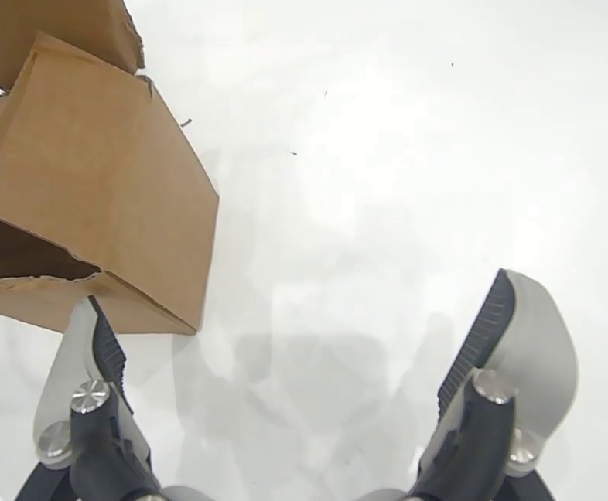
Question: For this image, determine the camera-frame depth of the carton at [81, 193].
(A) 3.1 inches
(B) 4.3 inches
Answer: (B)

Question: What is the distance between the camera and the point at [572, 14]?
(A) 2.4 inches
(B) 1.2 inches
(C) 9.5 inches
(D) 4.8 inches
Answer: (C)

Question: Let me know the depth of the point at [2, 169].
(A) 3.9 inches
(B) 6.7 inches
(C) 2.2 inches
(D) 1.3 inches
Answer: (A)

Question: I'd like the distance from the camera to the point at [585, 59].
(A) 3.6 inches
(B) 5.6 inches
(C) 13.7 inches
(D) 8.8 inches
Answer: (D)

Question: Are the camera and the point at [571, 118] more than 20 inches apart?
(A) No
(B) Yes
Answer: (A)

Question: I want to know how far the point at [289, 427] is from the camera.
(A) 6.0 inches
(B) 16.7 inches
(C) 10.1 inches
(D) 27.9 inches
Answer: (A)

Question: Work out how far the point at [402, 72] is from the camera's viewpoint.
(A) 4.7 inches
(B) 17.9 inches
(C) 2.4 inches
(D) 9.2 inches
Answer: (D)

